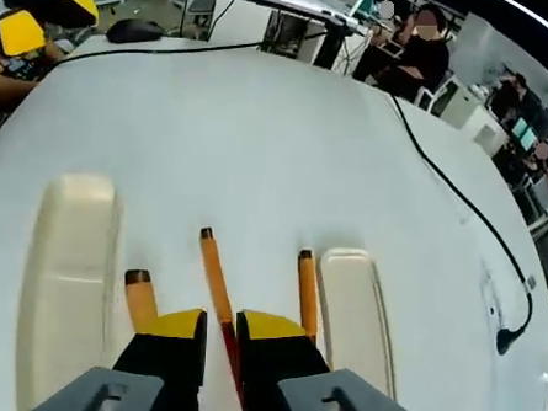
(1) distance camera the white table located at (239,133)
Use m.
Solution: 0.243
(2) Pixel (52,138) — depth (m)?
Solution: 0.162
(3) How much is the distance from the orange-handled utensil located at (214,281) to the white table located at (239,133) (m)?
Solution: 0.147
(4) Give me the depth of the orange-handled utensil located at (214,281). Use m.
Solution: 0.152
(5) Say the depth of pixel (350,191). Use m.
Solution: 0.249
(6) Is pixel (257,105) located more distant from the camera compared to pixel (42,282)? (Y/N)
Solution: Y.
